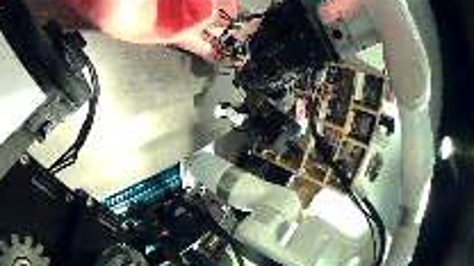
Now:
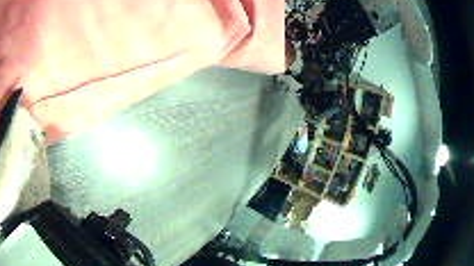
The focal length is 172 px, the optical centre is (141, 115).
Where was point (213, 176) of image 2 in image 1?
[137, 73]
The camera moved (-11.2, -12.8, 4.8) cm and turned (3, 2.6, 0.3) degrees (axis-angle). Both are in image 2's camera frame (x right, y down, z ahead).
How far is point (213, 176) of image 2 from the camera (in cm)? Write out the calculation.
Match in image 1: (137, 73)
Lens distortion: too large to triangulate
Depth by eye ≈ 20.7 cm
